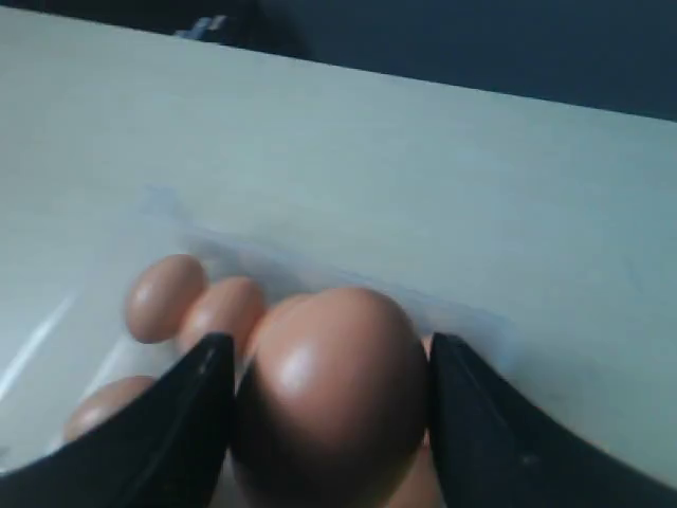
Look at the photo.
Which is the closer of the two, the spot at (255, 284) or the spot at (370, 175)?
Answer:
the spot at (255, 284)
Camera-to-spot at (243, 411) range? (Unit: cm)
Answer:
11.2 cm
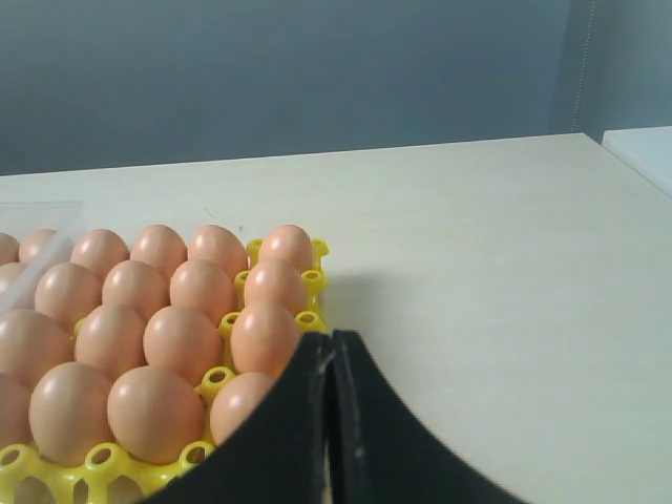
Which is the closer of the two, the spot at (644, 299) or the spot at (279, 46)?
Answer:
the spot at (644, 299)
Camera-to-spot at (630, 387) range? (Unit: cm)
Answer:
33.6 cm
